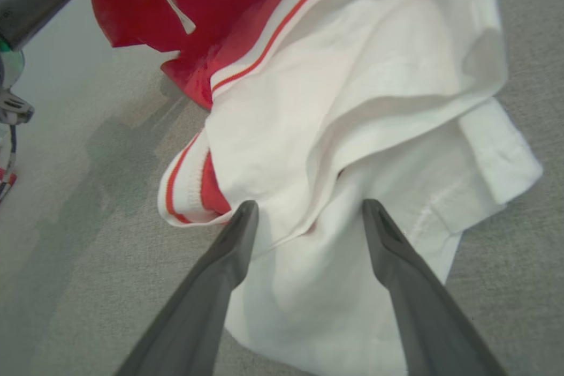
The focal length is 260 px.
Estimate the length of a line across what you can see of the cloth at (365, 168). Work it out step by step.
Physical size ≈ 15.9 cm
Edges: (219, 70), (461, 232)
Apparent size = sqrt((461 - 219)^2 + (232 - 70)^2) = 291 px
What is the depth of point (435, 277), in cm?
7.0
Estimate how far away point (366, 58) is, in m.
0.097
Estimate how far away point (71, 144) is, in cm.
27.8
